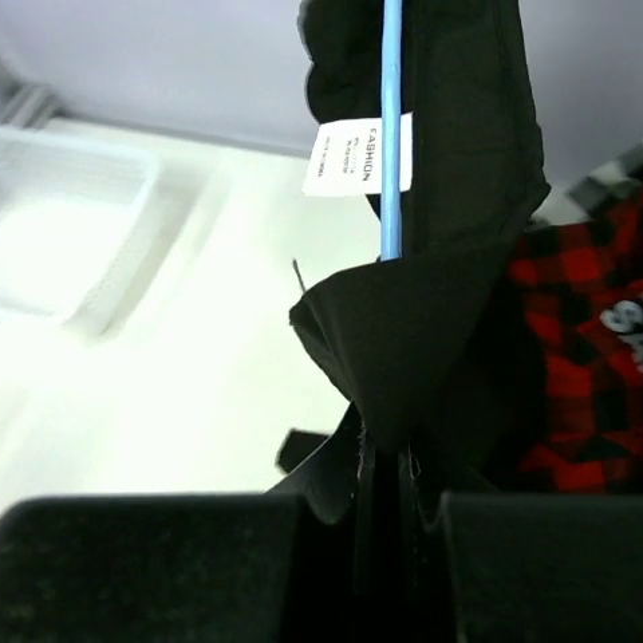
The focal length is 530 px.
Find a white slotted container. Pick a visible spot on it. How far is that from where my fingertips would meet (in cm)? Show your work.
Where the fingertips would meet: at (386, 395), depth: about 14.9 cm
White slotted container: at (55, 231), depth: about 75.0 cm
Ahead = object depth - fingertip depth = 75.0 - 14.9 = 60.1 cm
Right of the fingertips: about -48.5 cm
Down from the fingertips: about -15.8 cm
Distance = sqrt(ahead^2 + right^2 + down^2) = sqrt(60.1^2 + (-48.5)^2 + (-15.8)^2) = 78.8 cm
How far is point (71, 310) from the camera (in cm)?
57.2
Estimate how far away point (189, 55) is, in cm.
72.2
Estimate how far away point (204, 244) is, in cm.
71.7
